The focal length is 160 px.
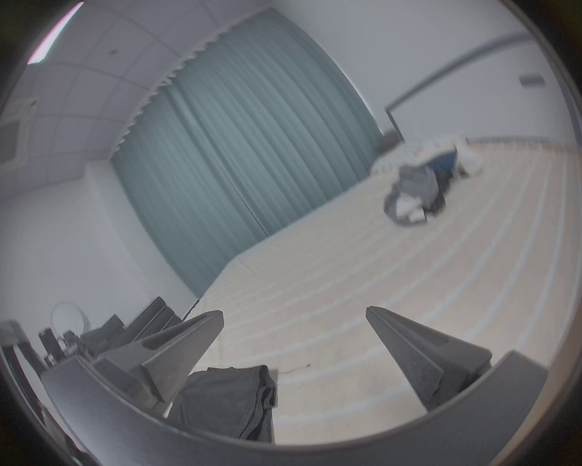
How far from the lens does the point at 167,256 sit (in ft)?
6.535

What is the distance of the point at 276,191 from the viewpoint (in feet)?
5.463

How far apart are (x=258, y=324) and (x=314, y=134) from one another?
5.502 feet

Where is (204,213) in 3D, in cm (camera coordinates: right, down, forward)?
(-105.6, -24.2, 177.0)

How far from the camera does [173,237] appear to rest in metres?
1.894

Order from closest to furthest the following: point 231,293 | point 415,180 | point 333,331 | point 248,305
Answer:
point 333,331 < point 415,180 < point 248,305 < point 231,293

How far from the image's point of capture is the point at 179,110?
1.347 m

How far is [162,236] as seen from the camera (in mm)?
1898

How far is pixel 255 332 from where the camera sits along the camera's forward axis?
0.415 metres

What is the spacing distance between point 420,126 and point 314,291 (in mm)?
1370

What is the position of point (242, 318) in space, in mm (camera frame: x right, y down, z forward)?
(-176, 306, 512)

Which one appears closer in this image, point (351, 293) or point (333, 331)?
point (333, 331)

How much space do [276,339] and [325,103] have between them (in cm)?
192.3

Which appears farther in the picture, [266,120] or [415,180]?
[266,120]

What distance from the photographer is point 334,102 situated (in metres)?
1.318

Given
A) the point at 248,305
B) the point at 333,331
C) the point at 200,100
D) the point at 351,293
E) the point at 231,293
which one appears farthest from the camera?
the point at 200,100

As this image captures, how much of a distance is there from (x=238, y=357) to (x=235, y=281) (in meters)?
0.601

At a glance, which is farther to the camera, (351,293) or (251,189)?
(251,189)

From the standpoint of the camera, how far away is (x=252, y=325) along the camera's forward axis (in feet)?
1.467

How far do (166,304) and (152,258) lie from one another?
68.1 centimetres

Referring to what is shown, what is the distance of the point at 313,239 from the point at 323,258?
0.227 metres

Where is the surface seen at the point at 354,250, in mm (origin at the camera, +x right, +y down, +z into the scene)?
(214, 57, 506)

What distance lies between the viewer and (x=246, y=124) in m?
1.428
